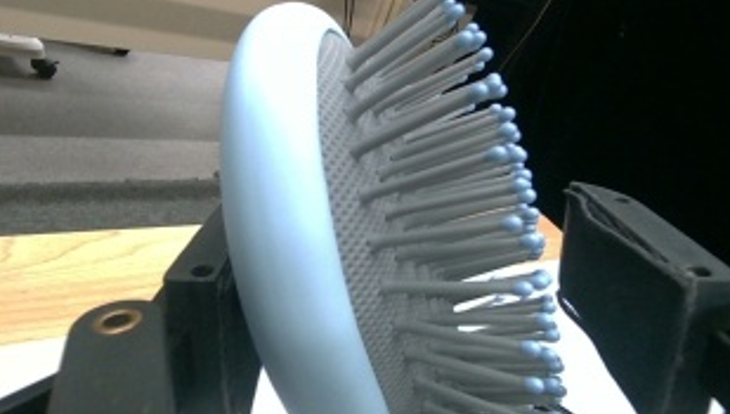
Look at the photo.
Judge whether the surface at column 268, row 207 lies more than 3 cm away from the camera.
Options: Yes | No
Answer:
Yes
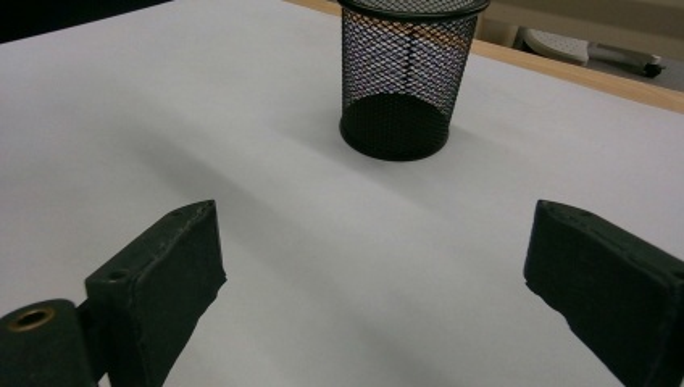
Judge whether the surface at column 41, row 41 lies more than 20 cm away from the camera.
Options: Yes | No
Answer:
Yes
